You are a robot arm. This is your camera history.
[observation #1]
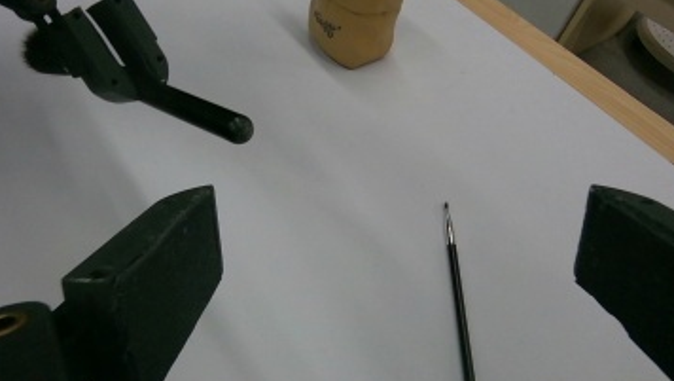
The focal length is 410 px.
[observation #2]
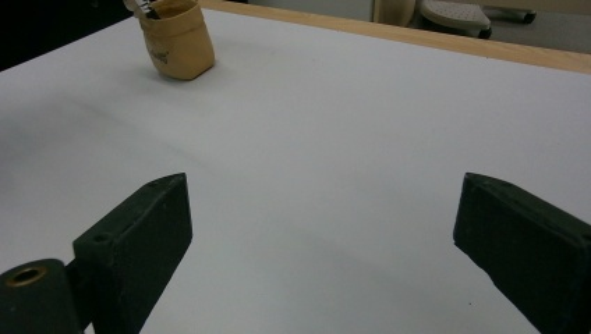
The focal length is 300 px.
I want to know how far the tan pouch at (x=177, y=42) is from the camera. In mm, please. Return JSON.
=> {"result_mm": 354}
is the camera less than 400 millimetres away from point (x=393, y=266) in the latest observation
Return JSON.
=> {"result": true}
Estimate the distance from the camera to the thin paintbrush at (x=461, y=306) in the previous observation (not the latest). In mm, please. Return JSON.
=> {"result_mm": 259}
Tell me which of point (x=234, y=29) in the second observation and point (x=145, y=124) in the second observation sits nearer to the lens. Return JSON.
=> {"result": "point (x=145, y=124) in the second observation"}
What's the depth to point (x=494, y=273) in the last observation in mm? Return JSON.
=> {"result_mm": 82}
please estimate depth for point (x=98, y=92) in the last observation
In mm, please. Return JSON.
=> {"result_mm": 390}
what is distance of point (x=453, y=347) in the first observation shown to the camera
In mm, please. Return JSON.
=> {"result_mm": 247}
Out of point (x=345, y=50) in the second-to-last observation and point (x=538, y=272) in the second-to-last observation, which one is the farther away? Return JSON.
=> {"result": "point (x=345, y=50) in the second-to-last observation"}
